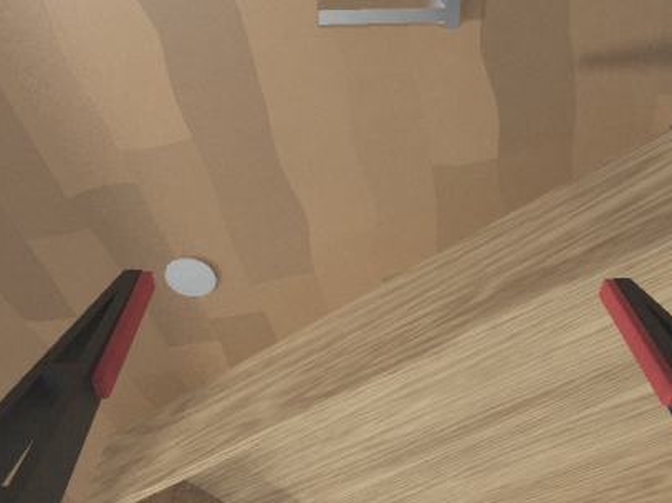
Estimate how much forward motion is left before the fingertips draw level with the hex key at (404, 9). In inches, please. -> 3.4 inches
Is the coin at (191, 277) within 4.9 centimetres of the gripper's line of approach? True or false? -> false
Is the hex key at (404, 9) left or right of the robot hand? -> right
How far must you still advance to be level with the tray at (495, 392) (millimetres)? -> 94 millimetres
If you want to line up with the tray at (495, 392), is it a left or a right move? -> right
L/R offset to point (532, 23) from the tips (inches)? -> right: 2.2 inches
